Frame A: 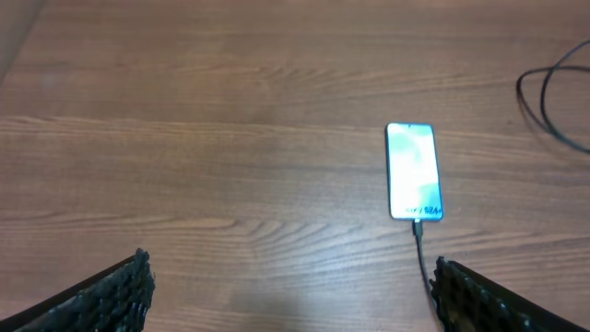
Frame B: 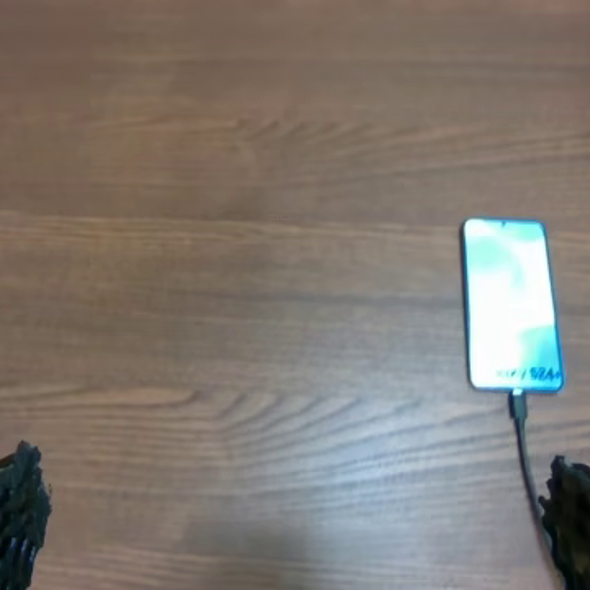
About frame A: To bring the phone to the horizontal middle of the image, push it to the left.
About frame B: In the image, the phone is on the right.
